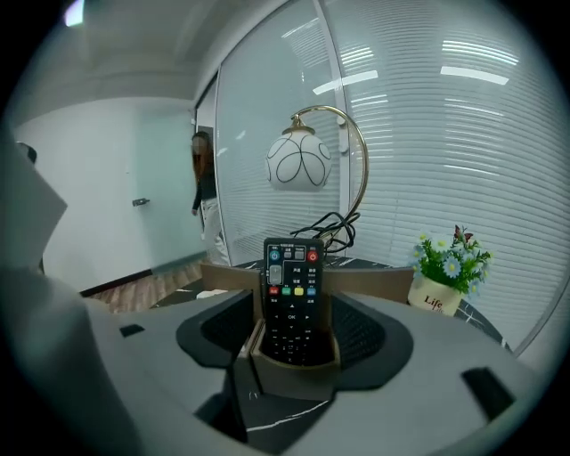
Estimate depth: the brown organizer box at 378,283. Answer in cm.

11 cm

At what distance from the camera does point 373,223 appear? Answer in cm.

40 cm

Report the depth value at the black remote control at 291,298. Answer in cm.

11 cm

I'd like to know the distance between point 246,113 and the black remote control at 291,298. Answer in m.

1.00 m

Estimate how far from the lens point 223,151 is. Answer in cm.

95 cm

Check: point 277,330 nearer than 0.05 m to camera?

no

